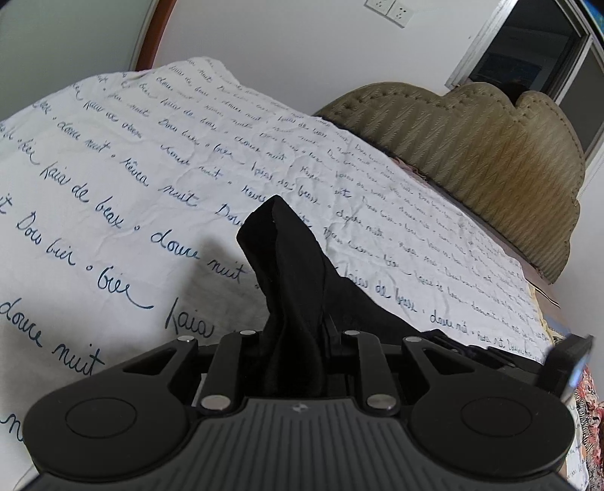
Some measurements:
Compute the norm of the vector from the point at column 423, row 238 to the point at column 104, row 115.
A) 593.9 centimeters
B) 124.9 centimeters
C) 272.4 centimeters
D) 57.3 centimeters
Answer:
D) 57.3 centimeters
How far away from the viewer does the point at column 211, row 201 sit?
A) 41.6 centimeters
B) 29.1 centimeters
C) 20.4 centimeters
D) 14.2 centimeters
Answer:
B) 29.1 centimeters
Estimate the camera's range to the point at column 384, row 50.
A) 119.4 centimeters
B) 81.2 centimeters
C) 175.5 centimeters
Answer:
B) 81.2 centimeters
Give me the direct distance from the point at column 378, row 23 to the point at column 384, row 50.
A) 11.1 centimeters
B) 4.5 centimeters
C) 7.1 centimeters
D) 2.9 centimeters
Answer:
A) 11.1 centimeters
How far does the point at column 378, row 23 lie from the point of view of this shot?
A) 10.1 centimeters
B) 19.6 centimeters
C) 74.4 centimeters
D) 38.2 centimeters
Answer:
C) 74.4 centimeters
